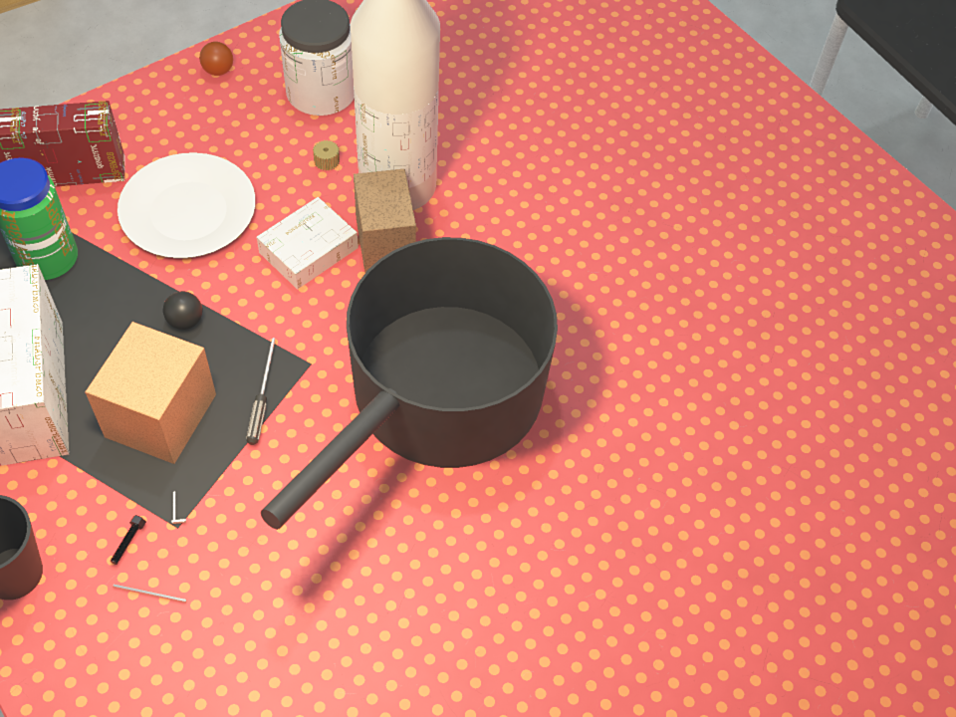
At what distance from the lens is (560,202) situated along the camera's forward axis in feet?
4.567

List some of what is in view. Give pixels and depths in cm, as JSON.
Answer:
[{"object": "pot", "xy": [441, 356], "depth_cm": 126.8}, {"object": "ball", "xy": [216, 58], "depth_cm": 144.4}]

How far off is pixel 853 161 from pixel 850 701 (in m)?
0.653

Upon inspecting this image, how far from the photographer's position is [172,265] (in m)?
1.320

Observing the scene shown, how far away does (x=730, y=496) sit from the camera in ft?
3.933

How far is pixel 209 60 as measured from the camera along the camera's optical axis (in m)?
1.445

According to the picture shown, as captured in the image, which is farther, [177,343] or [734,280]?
[734,280]

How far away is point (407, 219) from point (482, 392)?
197mm

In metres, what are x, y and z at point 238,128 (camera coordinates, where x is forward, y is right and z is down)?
(1.431, -0.280, -0.268)

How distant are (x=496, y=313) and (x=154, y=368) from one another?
1.170 ft

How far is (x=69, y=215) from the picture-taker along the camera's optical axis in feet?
4.430

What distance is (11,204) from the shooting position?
3.917ft

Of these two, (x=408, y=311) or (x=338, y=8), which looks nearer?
(x=408, y=311)

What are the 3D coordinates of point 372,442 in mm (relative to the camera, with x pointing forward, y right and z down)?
(1213, -104, 83)

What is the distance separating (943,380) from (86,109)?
0.955 m

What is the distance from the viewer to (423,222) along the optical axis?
1.367m

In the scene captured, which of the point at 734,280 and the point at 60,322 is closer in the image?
the point at 60,322

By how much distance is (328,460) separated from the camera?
105.2 cm
